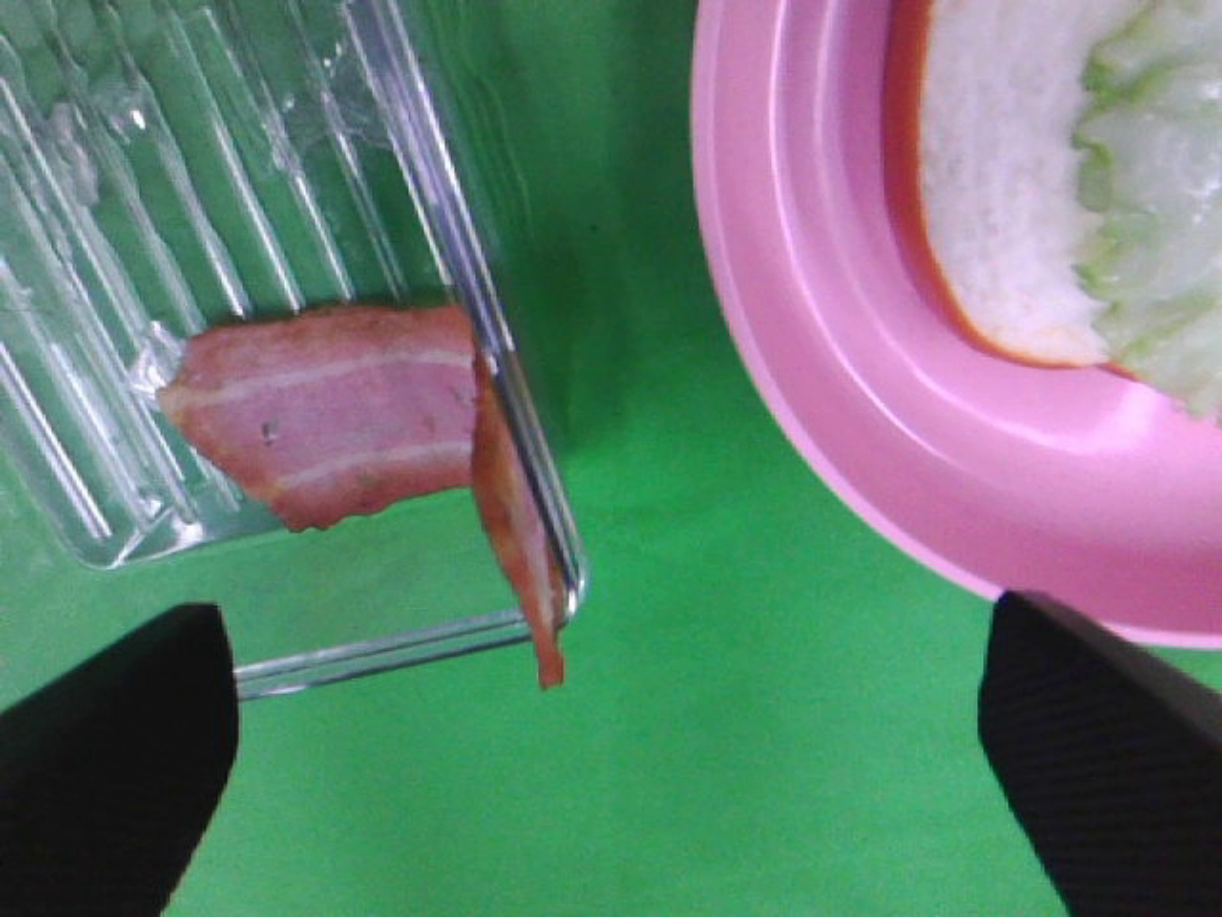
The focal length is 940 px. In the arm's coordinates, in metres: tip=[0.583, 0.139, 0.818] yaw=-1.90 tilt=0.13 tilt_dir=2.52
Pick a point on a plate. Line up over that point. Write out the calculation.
Plate: pixel (1066, 486)
Where the gripper would land: (618, 369)
Error right in the image ≈ 0.092 m
Error up in the image ≈ -0.016 m
Image right, in the arm's axes = (cos(yaw), sin(yaw)) = (cos(-1.90), sin(-1.90)) = (-0.323, -0.946)
Image up, in the arm's axes = (-sin(yaw), cos(yaw)) = (0.946, -0.323)
Move = error right · image right + error up · image up = 0.092 · (-0.323, -0.946) + (-0.016) · (0.946, -0.323) = (-0.045, -0.082) m
Goal = tip + move = (0.583, 0.139) + (-0.045, -0.082) = (0.538, 0.057) m
Length of the move = √((-0.045)² + (-0.082)²) = 0.094 m
Lined up already (within 0.02 m)? 0.094 ≥ 0.02, so no
